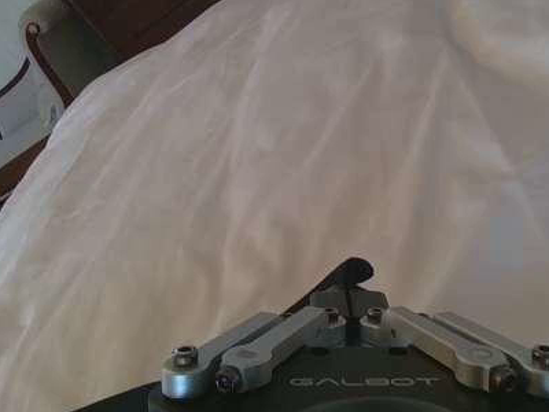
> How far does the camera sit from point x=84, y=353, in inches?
19.8 in
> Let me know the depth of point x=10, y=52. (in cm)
351.6 cm
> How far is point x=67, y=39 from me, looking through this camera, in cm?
294.2 cm
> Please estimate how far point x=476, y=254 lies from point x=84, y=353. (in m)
0.362 m
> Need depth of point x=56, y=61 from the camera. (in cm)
283.9 cm
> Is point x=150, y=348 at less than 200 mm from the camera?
no
